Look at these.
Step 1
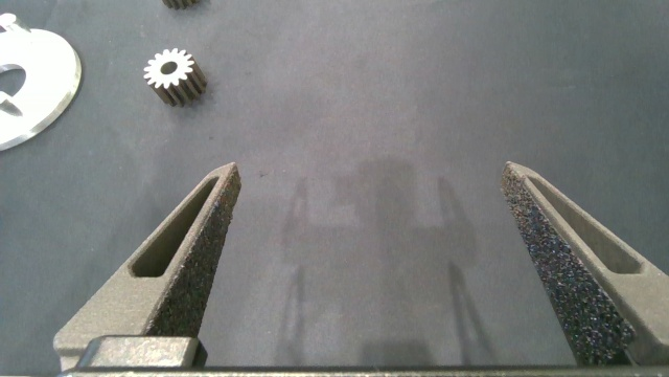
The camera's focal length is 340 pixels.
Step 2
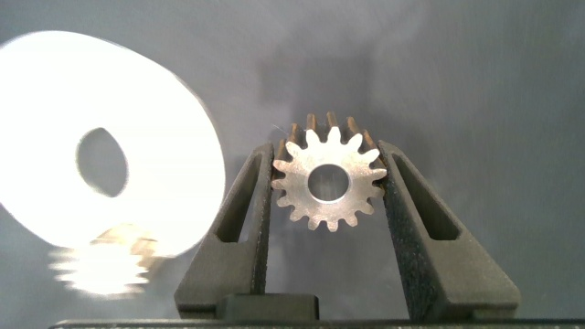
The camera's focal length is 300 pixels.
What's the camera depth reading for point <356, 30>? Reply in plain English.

Close to 0.148m.

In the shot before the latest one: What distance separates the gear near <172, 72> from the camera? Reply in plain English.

Somewhere near 0.286m.

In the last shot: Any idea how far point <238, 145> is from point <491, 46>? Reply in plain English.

Roughly 0.140m in a straight line.

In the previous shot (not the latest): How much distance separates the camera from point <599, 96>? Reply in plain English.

I'd estimate 0.267m.

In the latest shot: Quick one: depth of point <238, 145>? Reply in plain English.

I'd say 0.171m.

